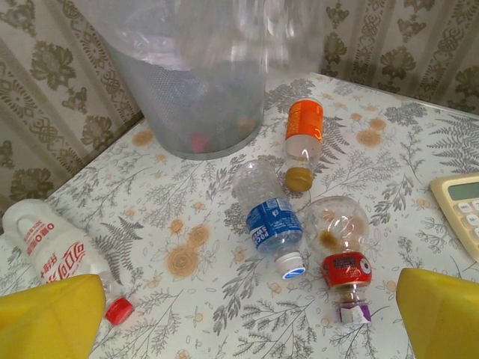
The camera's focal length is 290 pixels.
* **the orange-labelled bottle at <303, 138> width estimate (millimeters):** 56
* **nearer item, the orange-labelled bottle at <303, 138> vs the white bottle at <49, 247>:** white bottle
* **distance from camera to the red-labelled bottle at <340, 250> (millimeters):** 346
